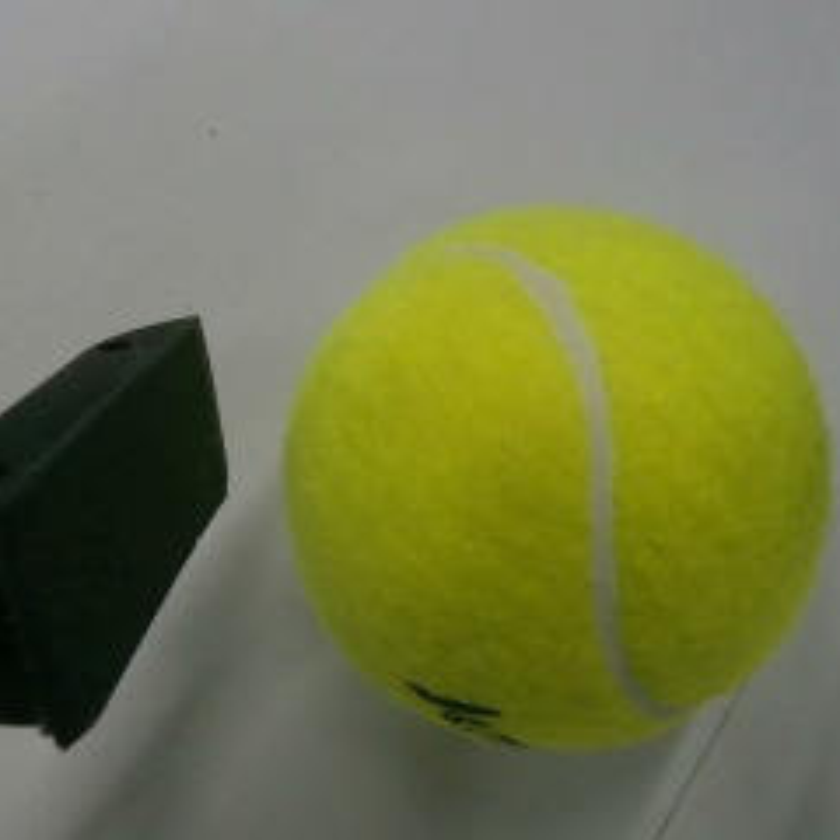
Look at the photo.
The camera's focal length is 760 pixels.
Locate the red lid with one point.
I don't see any red lid in this image.
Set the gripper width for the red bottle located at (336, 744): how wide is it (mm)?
I don't see a red bottle.
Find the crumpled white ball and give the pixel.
There isn't a crumpled white ball in this view.
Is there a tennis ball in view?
yes
